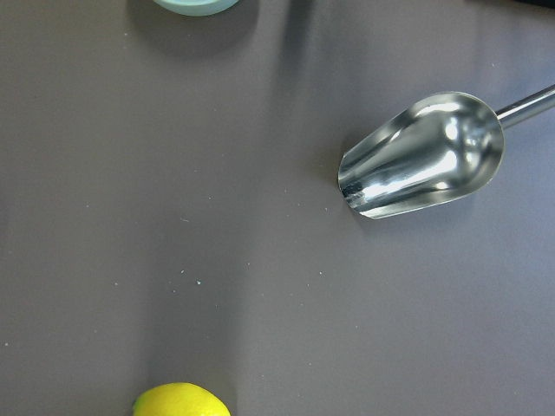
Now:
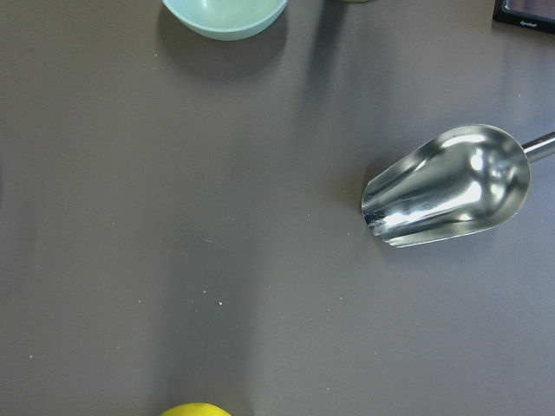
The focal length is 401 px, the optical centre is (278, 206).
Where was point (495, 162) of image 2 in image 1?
[470, 130]
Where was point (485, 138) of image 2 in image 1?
[459, 106]
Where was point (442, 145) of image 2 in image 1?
[417, 114]
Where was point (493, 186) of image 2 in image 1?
[469, 155]
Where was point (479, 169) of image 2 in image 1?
[454, 138]
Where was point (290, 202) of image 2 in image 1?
[266, 178]
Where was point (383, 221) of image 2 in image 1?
[361, 193]
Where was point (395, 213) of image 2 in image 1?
[373, 185]
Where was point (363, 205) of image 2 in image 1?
[340, 178]
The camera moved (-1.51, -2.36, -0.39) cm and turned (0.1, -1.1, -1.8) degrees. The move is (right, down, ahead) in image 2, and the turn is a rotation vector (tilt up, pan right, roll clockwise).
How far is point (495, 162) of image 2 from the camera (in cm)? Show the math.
In image 1: (470, 130)
Lens distortion: small
Corrected for the turn = (470, 130) rotated by (-0.1, 1.1, 1.8) degrees = (482, 136)
Disparity in y = 136 - 162 = -26 px
Pixels from centre = 136 - 206 = -70 px
Depth = (focal length * move down - pixels from centre * move ahead) / disparity = (401 * (-2.36) - (-70) * (-0.39)) / (-26) = (-946.36 - 27.3) / (-26) = -973.66 / (-26) = 37.4 cm
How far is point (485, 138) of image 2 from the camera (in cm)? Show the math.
In image 1: (459, 106)
Lens distortion: small
Corrected for the turn = (459, 106) rotated by (-0.1, 1.1, 1.8) degrees = (471, 112)
Disparity in y = 112 - 138 = -26 px
Pixels from centre = 112 - 206 = -94 px
Depth = (focal length * move down - pixels from centre * move ahead) / disparity = (401 * (-2.36) - (-94) * (-0.39)) / (-26) = (-946.36 - 36.66) / (-26) = -983.02 / (-26) = 37.8 cm
